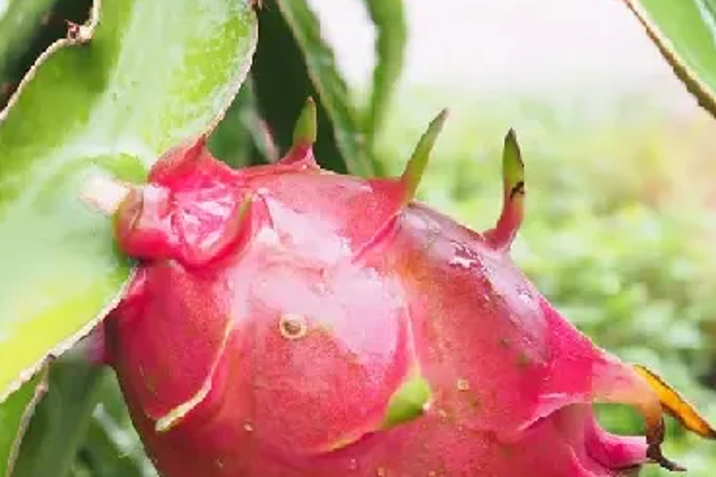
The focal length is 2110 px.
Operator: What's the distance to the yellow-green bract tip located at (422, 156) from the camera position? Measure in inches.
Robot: It's 15.6 inches away.
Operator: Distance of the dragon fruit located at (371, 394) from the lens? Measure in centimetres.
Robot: Close to 37.9 centimetres.
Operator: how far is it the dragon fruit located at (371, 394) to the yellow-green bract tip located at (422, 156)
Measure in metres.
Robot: They're about 0.049 metres apart.
